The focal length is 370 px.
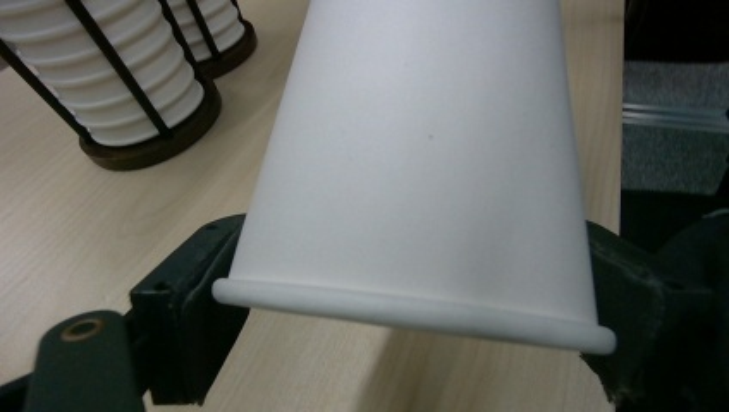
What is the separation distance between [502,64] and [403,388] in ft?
0.415

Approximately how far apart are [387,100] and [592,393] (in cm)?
13.7

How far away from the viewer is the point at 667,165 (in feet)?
3.143

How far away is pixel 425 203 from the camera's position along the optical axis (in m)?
0.063

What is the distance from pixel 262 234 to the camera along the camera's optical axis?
0.231 ft

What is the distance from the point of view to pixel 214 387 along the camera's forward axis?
0.159m

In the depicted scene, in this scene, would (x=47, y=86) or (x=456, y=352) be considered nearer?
(x=456, y=352)

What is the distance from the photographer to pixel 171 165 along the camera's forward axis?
259 mm

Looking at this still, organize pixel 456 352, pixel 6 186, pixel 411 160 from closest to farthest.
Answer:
pixel 411 160, pixel 456 352, pixel 6 186

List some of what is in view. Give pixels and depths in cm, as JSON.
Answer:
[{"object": "cup", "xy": [413, 172], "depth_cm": 6.4}]

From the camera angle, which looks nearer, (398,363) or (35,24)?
(398,363)

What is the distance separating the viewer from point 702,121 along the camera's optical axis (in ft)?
3.313

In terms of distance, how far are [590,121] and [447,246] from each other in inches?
8.35

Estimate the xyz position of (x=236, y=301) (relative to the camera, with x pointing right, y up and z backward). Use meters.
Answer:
(-0.023, -0.017, -0.066)

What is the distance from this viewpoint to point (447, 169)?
0.209 feet

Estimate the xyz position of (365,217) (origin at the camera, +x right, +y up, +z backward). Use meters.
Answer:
(0.000, -0.002, -0.063)

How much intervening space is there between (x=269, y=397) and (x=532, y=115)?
5.75 inches

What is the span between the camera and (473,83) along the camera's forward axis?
0.222 feet
